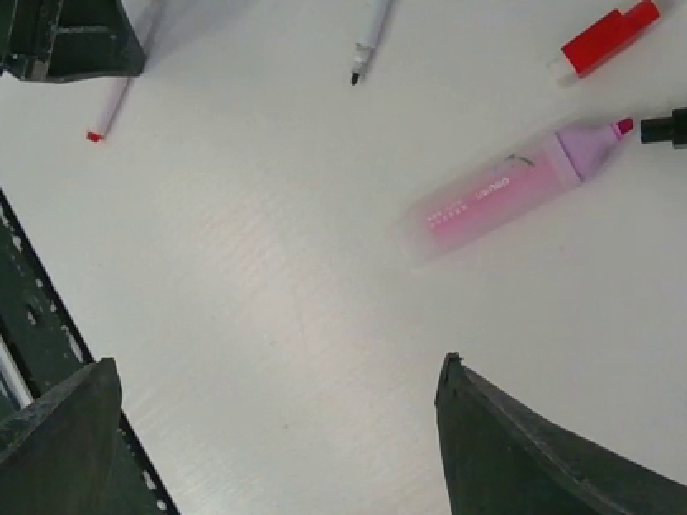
Question: Which is the more distant of the surface at x=35, y=228 and the red cap at x=610, y=37? (Use "absent" if it's out of view.)
Answer: the surface at x=35, y=228

Question: Would you say the surface at x=440, y=345 sits under 7.7 in away from the camera? True or false?
Answer: false

Question: What depth does the camera see the surface at x=388, y=497 at?
Answer: 12.4 in

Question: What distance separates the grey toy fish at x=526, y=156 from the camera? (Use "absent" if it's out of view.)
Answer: absent

Question: At which pixel can you see the pink marker, and how far away, in inches? (Use "absent" if it's out of view.)
Answer: x=521, y=185, 11.2 in

